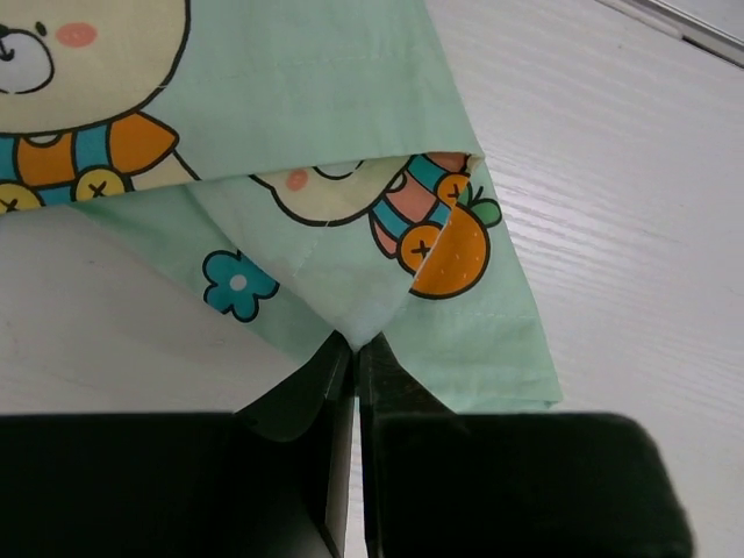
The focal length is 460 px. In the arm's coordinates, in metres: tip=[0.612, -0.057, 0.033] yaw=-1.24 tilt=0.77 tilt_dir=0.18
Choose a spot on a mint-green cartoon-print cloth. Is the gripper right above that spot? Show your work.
Mint-green cartoon-print cloth: pixel (291, 138)
Spot straight below the gripper: (357, 335)
Offset right in the picture ≈ -0.019 m
Offset up in the picture ≈ 0.062 m
Picture right, in the arm's axes = (cos(yaw), sin(yaw)) = (cos(-1.24), sin(-1.24)) = (0.325, -0.946)
Picture up, in the arm's axes = (-sin(yaw), cos(yaw)) = (0.946, 0.325)
Move = offset right * picture right + offset up * picture up = -0.019 * (0.325, -0.946) + 0.062 * (0.946, 0.325) = (0.052, 0.038) m
New position = tip + move = (0.612, -0.057) + (0.052, 0.038) = (0.664, -0.019) m
Distance to move = sqrt(0.052^2 + 0.038^2) = 0.064 m
Lined up (within 0.02 m)? 0.064 >= 0.02, so no
